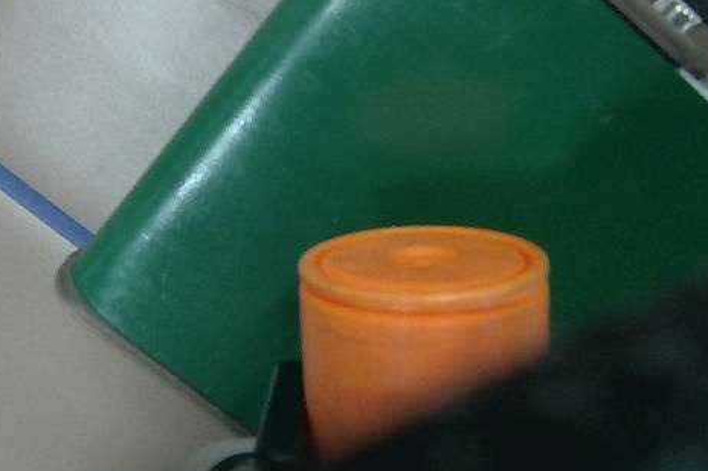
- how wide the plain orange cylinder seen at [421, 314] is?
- Side to side, the width of the plain orange cylinder seen at [421, 314] is about 4.6 cm.
